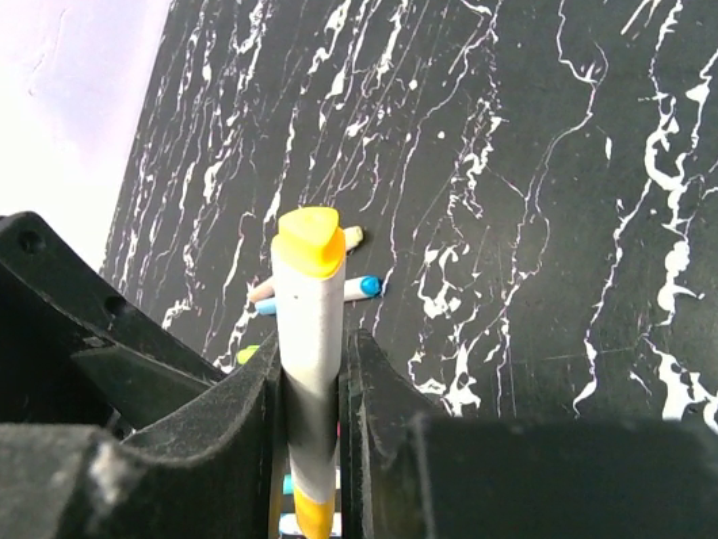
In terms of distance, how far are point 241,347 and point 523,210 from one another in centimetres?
25.8

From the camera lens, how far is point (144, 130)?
0.691m

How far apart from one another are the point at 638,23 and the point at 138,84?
0.660 m

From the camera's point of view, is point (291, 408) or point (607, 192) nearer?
point (291, 408)

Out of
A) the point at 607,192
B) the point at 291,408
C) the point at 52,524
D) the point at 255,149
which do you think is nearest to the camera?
the point at 52,524

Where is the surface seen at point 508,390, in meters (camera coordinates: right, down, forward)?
(0.073, 0.059, 0.260)

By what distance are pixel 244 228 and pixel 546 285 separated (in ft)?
0.933

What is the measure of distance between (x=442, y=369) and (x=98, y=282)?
0.182 meters

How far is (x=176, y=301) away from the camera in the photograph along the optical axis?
1.753 feet

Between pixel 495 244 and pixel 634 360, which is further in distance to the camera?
pixel 495 244

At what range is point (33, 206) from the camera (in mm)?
678

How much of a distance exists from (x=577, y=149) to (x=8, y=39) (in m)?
0.673

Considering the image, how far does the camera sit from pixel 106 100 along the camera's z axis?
0.705 metres

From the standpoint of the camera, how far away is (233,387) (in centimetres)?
9.5

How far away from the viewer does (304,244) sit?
92mm

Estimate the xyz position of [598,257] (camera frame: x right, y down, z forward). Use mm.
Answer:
(107, -5, 241)

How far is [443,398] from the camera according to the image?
285 millimetres

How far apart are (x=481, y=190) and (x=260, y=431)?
242mm

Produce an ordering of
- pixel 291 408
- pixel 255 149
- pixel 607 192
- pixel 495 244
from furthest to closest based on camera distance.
pixel 255 149 > pixel 495 244 > pixel 607 192 > pixel 291 408

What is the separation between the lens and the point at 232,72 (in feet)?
1.766

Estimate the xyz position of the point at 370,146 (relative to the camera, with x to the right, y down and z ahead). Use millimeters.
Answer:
(8, -83, 365)

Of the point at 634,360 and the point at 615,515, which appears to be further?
the point at 634,360

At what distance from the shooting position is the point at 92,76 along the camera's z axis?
68.8 cm
